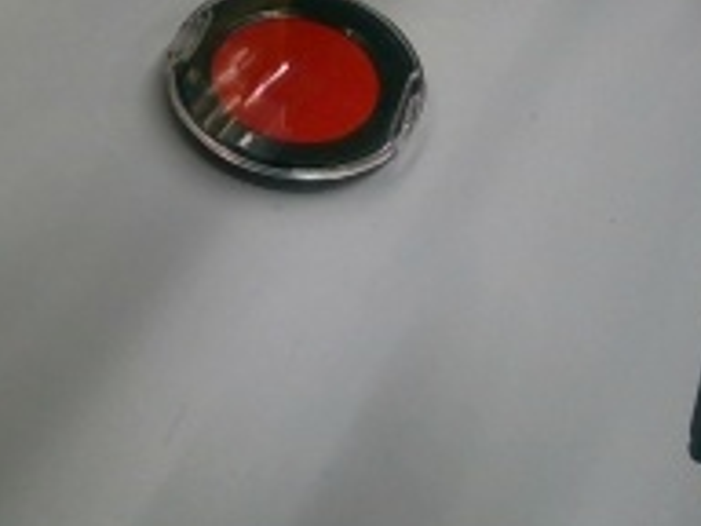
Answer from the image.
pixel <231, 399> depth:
158 mm.
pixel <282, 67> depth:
194 mm.
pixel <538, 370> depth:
176 mm.
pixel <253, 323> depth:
167 mm.
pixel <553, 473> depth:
165 mm.
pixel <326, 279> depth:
177 mm.
